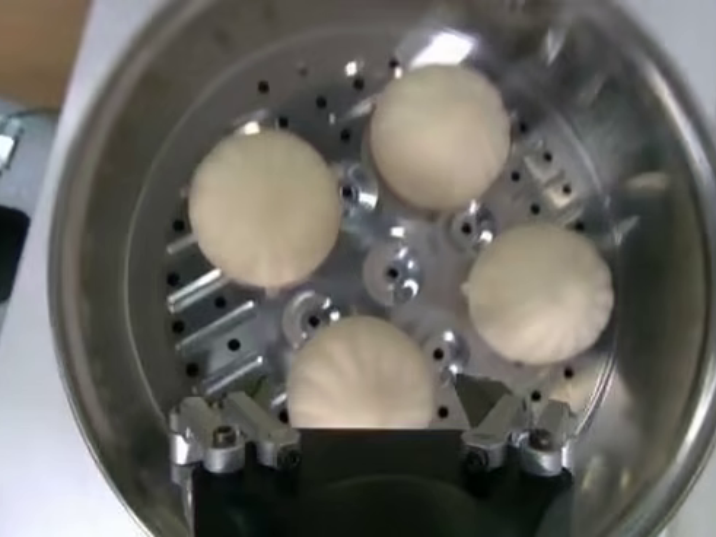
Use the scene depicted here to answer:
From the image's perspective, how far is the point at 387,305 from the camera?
0.263m

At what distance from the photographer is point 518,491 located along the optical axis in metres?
0.137

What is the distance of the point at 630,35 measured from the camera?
0.721ft

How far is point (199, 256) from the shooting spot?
0.250 m

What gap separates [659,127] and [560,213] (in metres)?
0.069

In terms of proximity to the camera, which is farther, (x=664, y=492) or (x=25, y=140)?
(x=25, y=140)

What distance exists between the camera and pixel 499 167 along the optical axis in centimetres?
25.2

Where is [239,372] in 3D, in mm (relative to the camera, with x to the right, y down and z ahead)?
(-61, 54, 246)

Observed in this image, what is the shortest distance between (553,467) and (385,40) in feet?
0.770

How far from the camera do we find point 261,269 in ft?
0.748

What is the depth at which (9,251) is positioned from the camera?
776 millimetres

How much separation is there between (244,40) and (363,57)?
0.070 meters

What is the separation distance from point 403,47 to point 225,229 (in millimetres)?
151

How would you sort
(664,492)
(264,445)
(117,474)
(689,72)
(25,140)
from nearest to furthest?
1. (264,445)
2. (117,474)
3. (664,492)
4. (689,72)
5. (25,140)

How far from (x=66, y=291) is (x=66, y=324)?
13 mm

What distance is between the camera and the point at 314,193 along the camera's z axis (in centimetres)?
23.1

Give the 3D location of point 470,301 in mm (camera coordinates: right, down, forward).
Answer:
(60, 18, 258)

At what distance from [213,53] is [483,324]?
0.639 ft

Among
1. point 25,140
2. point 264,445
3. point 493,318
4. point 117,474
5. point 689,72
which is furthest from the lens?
point 25,140

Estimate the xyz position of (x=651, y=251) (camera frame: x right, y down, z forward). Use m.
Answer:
(0.154, -0.009, 0.254)

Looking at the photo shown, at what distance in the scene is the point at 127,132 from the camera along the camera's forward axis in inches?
8.11

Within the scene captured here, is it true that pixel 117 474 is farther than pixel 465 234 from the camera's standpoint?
No

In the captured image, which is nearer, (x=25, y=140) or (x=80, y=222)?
(x=80, y=222)
